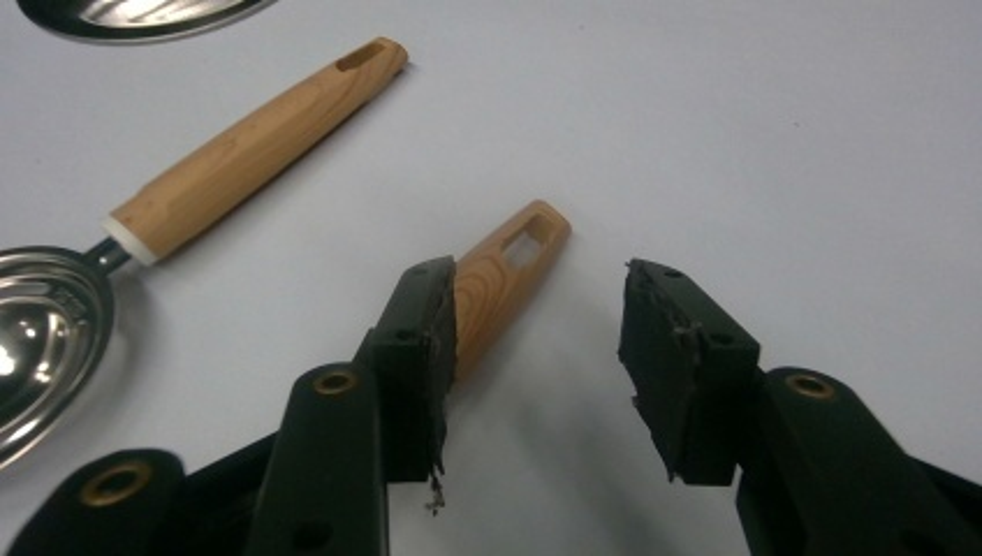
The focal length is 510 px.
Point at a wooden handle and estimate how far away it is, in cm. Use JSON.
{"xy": [503, 269], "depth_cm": 14.0}
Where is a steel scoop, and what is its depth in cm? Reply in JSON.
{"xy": [56, 293], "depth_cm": 14.6}
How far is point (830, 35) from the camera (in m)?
0.216
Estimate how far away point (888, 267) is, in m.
0.158
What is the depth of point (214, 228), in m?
0.170
